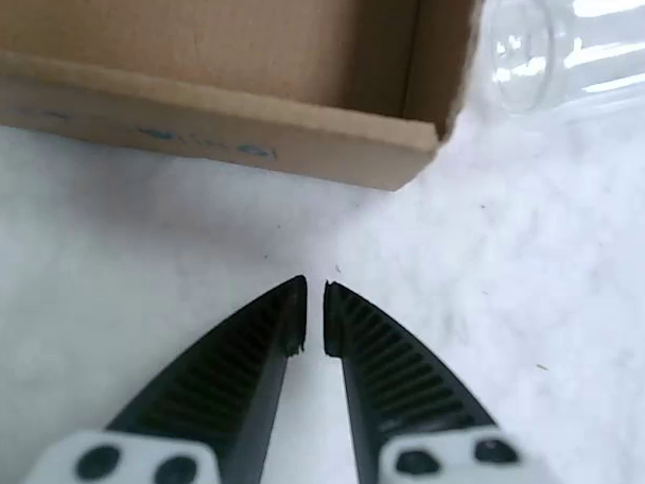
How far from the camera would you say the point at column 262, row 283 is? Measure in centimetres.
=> 16.3 centimetres.
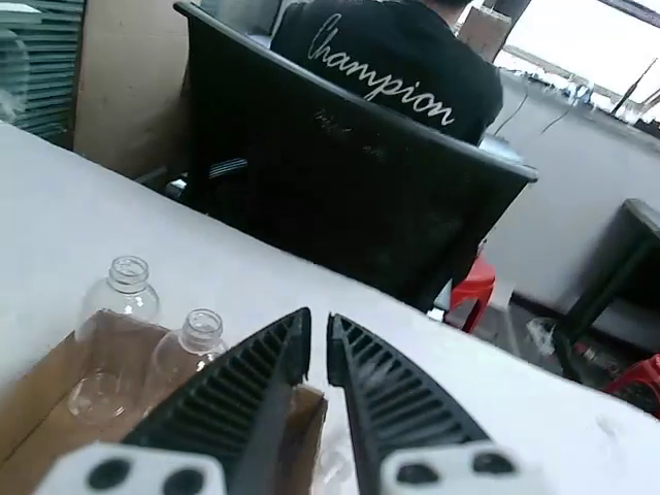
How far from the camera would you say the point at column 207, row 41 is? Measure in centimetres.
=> 55.3 centimetres.
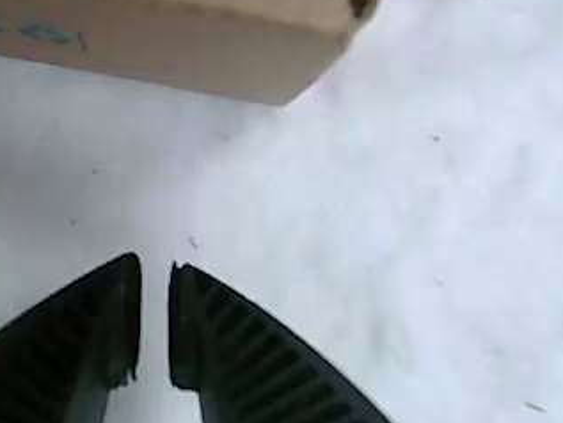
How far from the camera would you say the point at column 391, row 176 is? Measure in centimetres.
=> 16.9 centimetres.
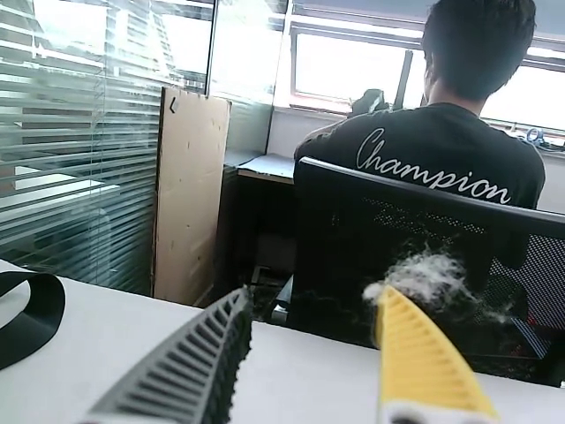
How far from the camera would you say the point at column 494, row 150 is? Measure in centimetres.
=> 71.0 centimetres.
